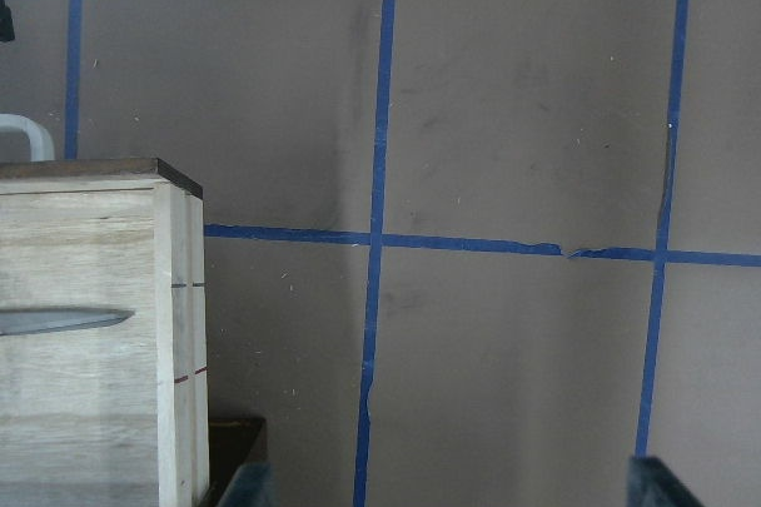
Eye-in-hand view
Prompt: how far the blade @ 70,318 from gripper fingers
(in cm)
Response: The fingertips are 28.7 centimeters from the blade @ 70,318.

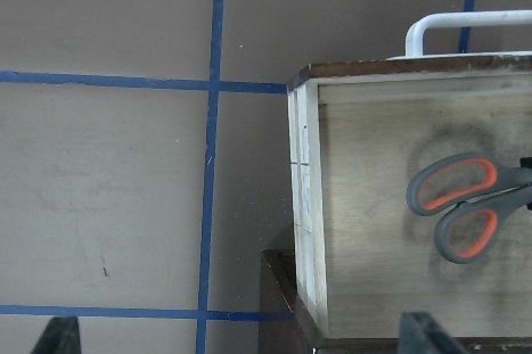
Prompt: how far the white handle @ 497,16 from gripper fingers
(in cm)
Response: The fingertips are 33.2 centimeters from the white handle @ 497,16.

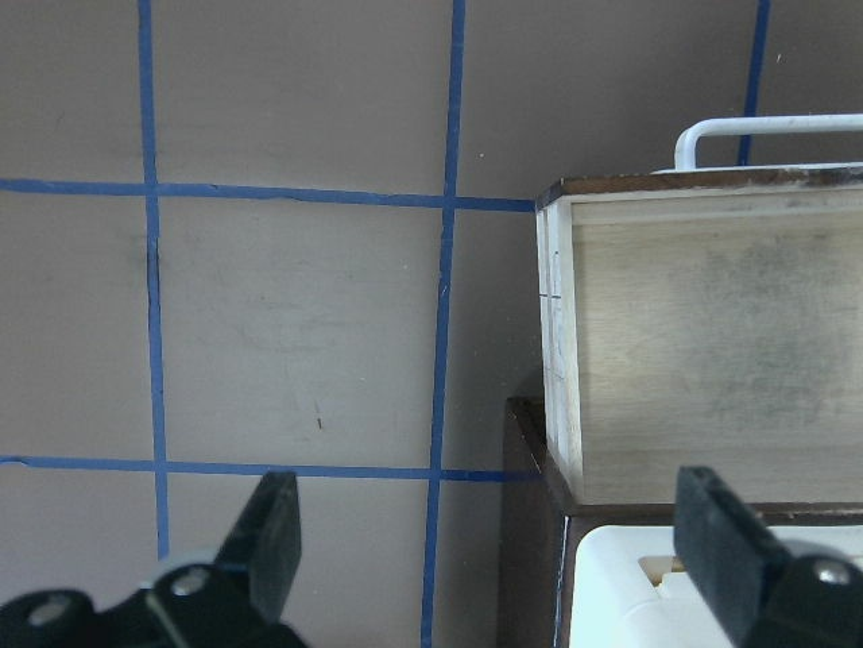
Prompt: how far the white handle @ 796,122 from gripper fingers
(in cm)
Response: The fingertips are 33.3 centimeters from the white handle @ 796,122.

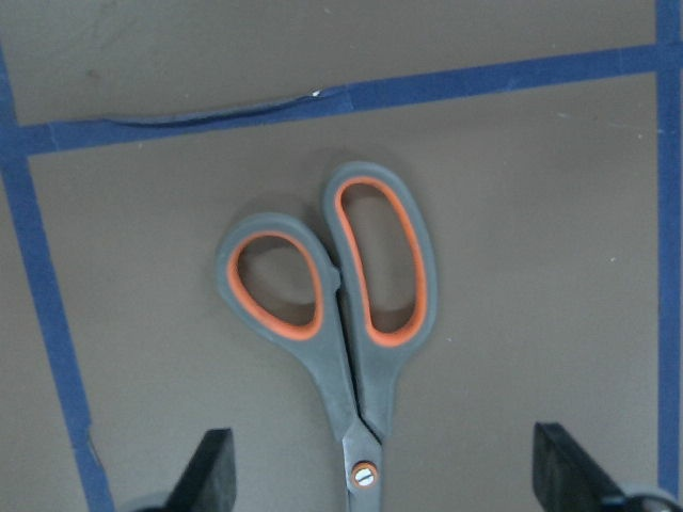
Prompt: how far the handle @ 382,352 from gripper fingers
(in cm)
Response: The fingertips are 3.5 centimeters from the handle @ 382,352.

